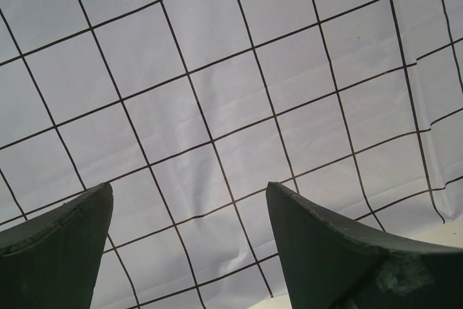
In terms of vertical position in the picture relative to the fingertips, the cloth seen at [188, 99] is further up.
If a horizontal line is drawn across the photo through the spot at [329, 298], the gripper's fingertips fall above it.
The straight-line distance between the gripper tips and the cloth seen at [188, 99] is 19 centimetres.
